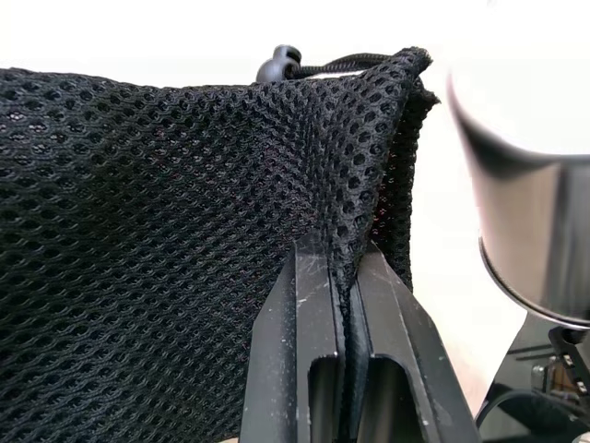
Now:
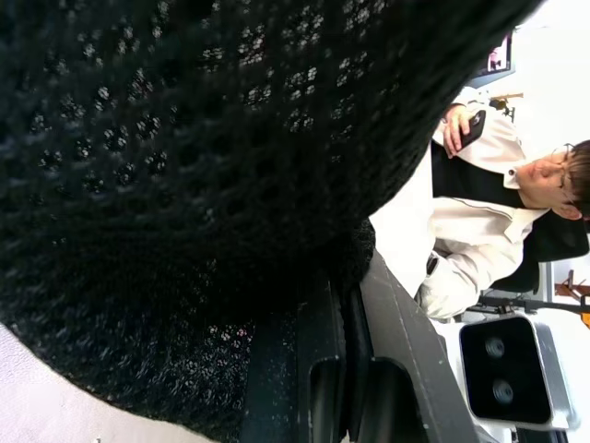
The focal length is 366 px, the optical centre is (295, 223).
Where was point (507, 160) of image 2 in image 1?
out of view
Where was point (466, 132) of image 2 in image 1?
out of view
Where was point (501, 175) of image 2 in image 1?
out of view
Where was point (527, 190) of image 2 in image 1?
out of view
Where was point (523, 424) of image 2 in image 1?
out of view
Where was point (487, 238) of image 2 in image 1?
out of view
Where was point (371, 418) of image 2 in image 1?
on the gripper
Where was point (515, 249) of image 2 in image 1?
out of view
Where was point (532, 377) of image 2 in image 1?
out of view
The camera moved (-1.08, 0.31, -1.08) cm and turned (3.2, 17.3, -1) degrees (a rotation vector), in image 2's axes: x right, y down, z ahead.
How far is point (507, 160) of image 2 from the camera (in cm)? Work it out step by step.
Same point in image 1: out of view, so can't triangulate
Depth ≈ 99.9 cm
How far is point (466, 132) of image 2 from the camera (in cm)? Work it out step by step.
Same point in image 1: out of view, so can't triangulate
Depth ≈ 101.0 cm
